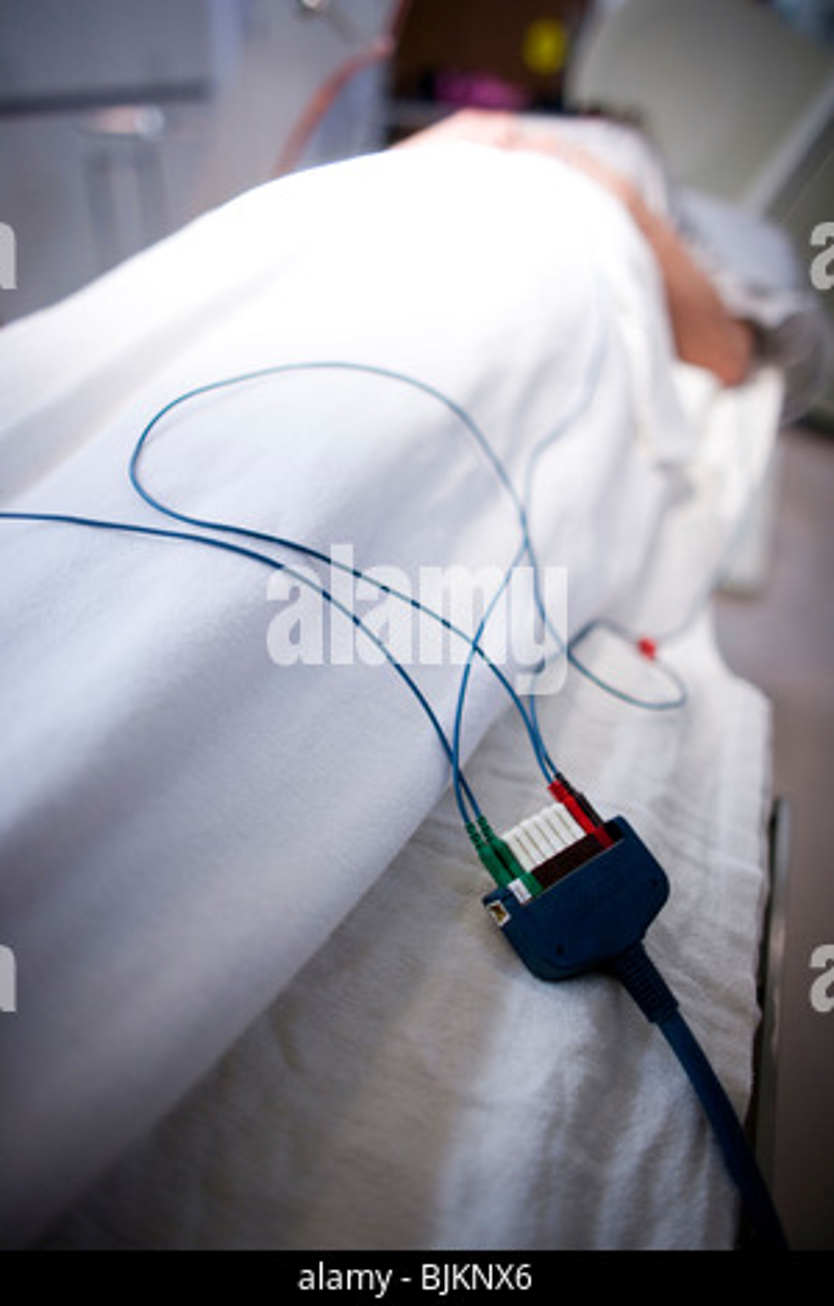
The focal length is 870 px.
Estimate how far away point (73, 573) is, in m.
0.369
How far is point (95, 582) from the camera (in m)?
0.369
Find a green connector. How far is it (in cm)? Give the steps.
Pixel: (499, 857)
Edges: (471, 823), (535, 896)
Span in pixels = √((535 - 471)² + (896 - 823)²) = 97 px
Real span ≈ 4.1 cm
Depth = focal length × real span / span in pixels = 870 × 4.1 / 97 = 36.8 cm
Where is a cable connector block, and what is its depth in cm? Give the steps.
Pixel: (585, 907)
Edges: (518, 951), (654, 860)
Span in pixels = √((654 - 518)² + (951 - 860)²) = 164 px
Real span ≈ 6.8 cm
Depth = focal length × real span / span in pixels = 870 × 6.8 / 164 = 36.1 cm
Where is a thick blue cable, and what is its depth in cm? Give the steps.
Pixel: (704, 1090)
Edges: (629, 948), (785, 1249)
Span in pixels = √((785 - 629)² + (1249 - 948)²) = 339 px
Real span ≈ 13.5 cm
Depth = focal length × real span / span in pixels = 870 × 13.5 / 339 = 34.6 cm
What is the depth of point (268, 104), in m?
1.173
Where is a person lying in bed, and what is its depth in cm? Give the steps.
Pixel: (665, 243)
Edges: (465, 109), (754, 354)
Span in pixels = √((754 - 465)² + (354 - 109)²) = 379 px
Real span ≈ 35.2 cm
Depth = focal length × real span / span in pixels = 870 × 35.2 / 379 = 80.8 cm
